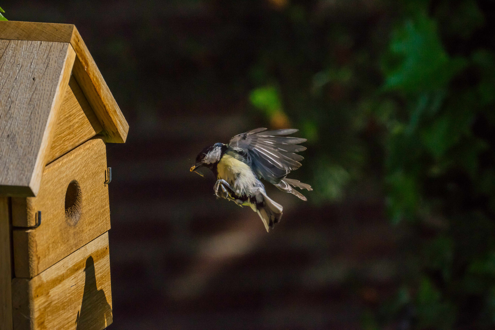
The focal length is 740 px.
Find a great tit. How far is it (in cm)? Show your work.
Location: (254, 168)
Edge pixels: (191, 167), (310, 186)
Span in pixels = √((310 − 191)² + (186 − 167)²) = 121 px
Physical span ≈ 12.5 cm
Depth = focal length × physical span / span in pixels = 740 × 12.5 / 121 = 76.4 cm
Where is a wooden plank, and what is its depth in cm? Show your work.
Location: (63, 210)
Edge pixels: (20, 277), (104, 144)
Span in pixels = √((104 − 20)² + (277 − 144)²) = 157 px
Physical span ≈ 14.8 cm
Depth = focal length × physical span / span in pixels = 740 × 14.8 / 157 = 69.8 cm
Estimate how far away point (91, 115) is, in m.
0.75
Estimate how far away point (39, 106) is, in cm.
63.3
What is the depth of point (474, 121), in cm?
114.8
